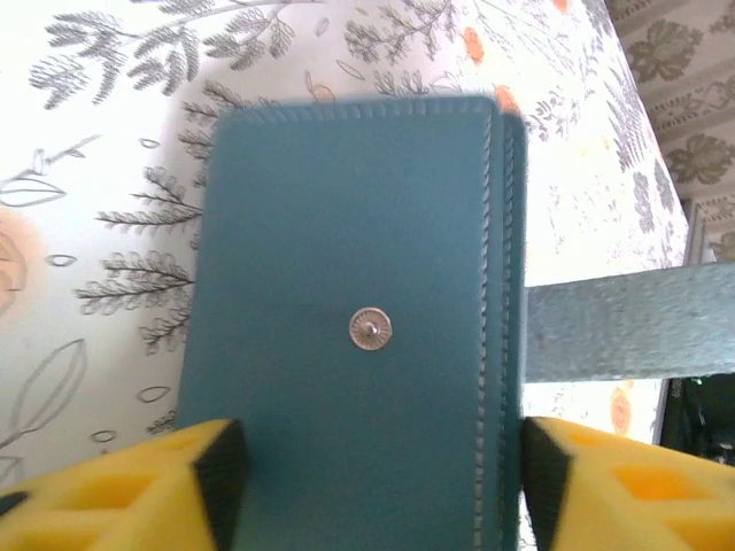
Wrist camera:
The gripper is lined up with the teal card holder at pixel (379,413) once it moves 0.0 cm to the left and 0.8 cm up.
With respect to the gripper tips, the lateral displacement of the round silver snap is 0.2 cm to the left.
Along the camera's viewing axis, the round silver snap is 9.3 cm out.
